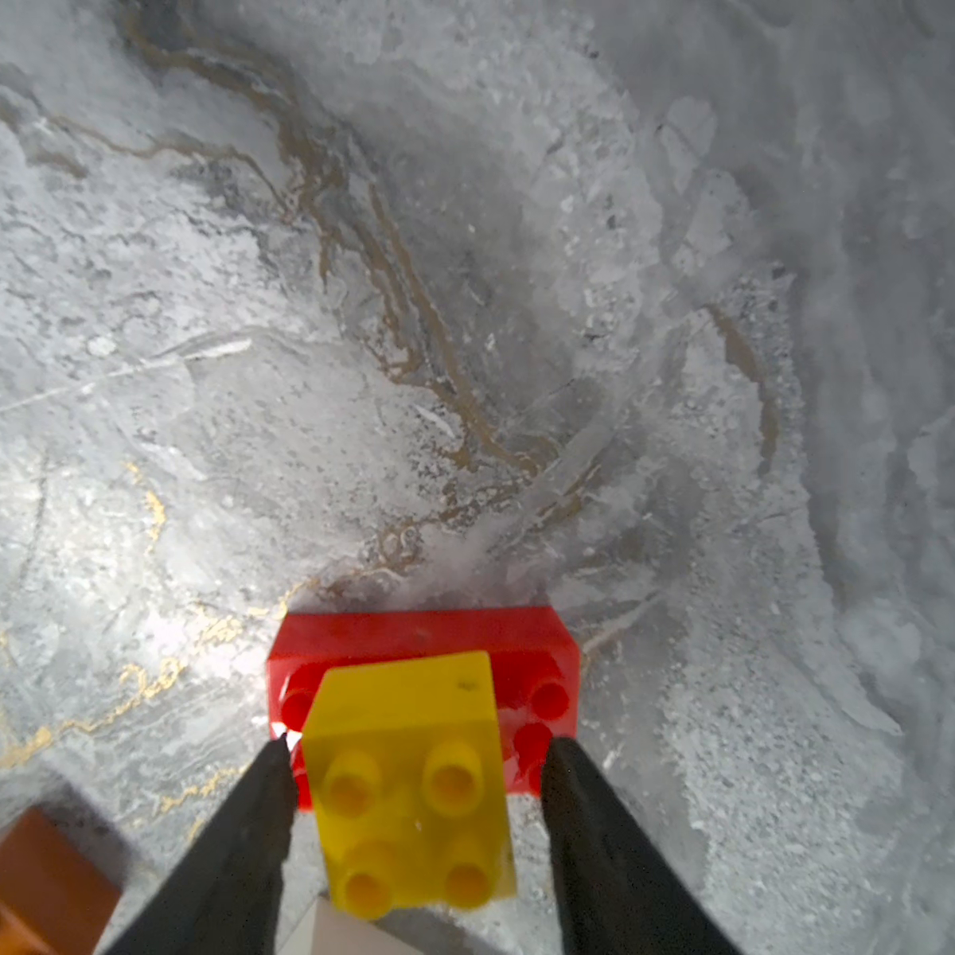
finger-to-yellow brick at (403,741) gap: 1.6 cm
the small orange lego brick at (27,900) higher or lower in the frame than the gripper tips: lower
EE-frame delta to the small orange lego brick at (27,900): left: 8.6 cm, down: 4.1 cm, forward: 0.1 cm
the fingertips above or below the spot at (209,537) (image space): below
